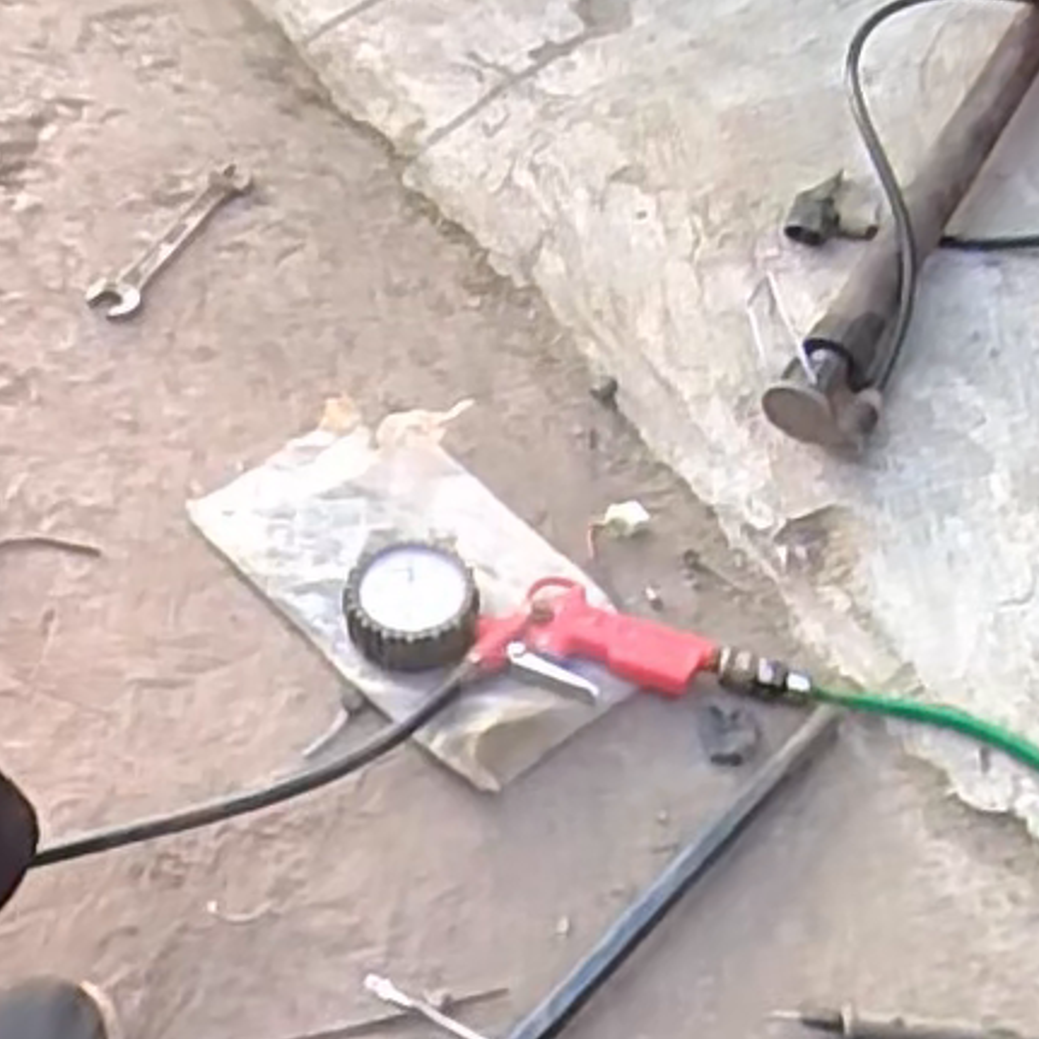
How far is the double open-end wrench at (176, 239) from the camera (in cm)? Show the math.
Edge pixels: (98, 313), (249, 174)
True span across the view ≈ 15.0 cm
Apparent span = sqrt((249 - 98)^2 + (313 - 174)^2) = 205 px
Focal length ≈ 1460 px
Distance = focal length * true span / apparent span = 1460 * 15.0 / 205 = 106.8 cm
